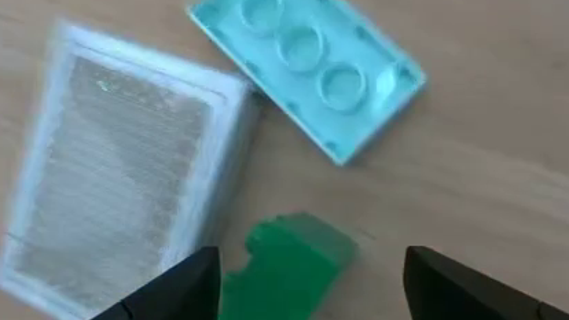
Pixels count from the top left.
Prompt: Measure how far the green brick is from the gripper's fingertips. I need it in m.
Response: 0.013

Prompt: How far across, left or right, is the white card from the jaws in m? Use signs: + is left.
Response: +0.055

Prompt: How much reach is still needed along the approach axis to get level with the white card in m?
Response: 0.031

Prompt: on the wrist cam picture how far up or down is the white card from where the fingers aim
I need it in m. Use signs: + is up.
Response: +0.008

